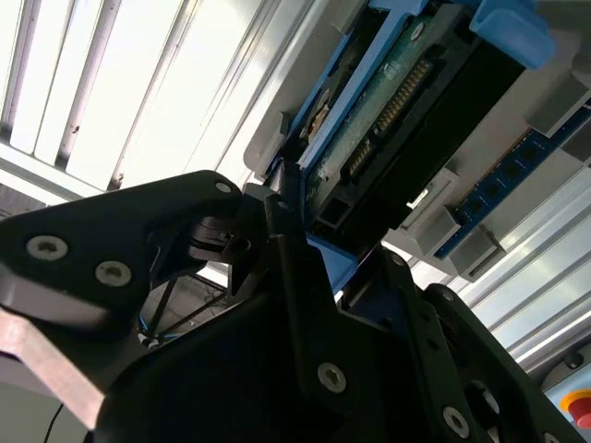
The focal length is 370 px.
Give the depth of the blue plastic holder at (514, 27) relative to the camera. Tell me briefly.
Roughly 8.4 cm.
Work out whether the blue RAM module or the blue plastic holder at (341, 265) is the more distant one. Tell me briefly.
Probably the blue RAM module.
